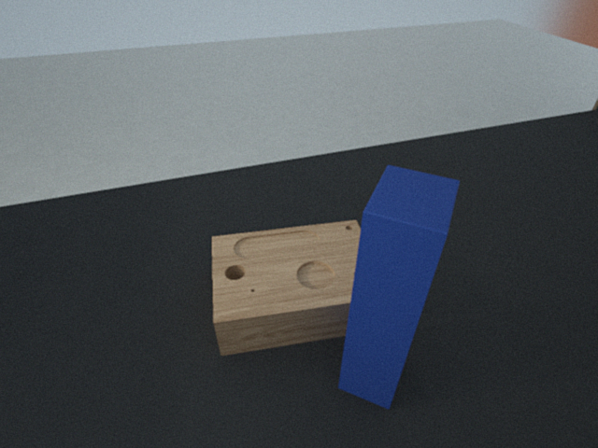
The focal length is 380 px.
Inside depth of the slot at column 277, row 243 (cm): 0.3
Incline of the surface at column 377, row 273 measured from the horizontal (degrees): 90
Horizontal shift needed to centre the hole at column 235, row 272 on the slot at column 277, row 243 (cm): 6.6
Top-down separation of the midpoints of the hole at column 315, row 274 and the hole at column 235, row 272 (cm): 9.0
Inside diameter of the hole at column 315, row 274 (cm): 4.3
